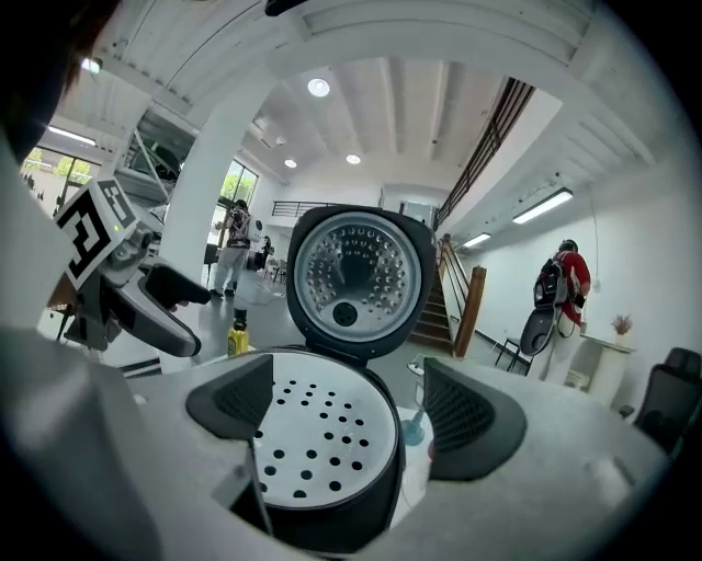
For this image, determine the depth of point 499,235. ~277.9 cm
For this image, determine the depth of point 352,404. ~21.8 cm
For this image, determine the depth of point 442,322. ~249.5 cm
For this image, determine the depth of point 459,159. ~433.2 cm
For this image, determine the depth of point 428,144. ~424.6 cm
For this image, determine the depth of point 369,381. ~23.1 cm
